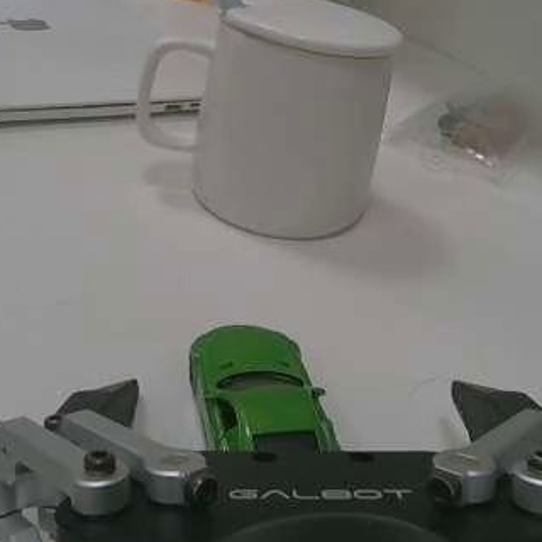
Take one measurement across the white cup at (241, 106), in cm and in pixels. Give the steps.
Real size ≈ 11.5 cm
Edges: (139, 86), (380, 135)
Size in pixels = sqrt((380 - 139)^2 + (135 - 86)^2) = 246 px
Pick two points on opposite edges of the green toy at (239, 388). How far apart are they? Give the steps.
Real size ≈ 3.9 cm
Edges: (192, 388), (319, 388)
Size in pixels = 319 - 192 = 127 px
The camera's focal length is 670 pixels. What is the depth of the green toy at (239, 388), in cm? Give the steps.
Distance from the camera = focal length * real size / size in pixels = 670 * 3.9 / 127 = 20.6 cm
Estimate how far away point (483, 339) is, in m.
0.275
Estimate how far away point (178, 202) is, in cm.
33.3
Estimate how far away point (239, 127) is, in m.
0.299
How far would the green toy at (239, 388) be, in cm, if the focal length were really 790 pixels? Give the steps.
Distance from the camera = focal length * real size / size in pixels = 790 * 3.9 / 127 = 24.3 cm
